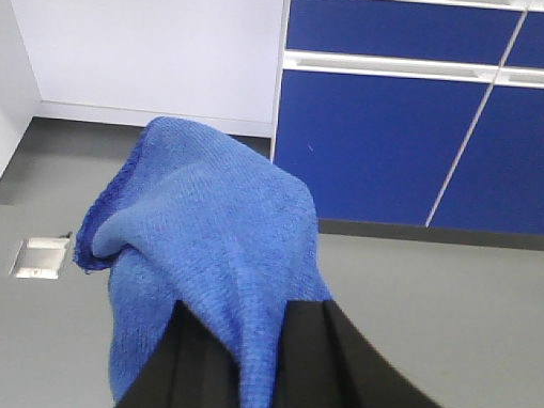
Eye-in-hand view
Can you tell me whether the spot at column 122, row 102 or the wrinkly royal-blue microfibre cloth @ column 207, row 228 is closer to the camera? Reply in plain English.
The wrinkly royal-blue microfibre cloth @ column 207, row 228, by the look of it.
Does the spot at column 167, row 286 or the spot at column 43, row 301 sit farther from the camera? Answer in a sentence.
The spot at column 43, row 301 is the more distant one.
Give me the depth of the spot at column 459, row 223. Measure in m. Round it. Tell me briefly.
Around 1.3 m.
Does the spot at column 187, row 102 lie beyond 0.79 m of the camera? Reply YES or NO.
YES
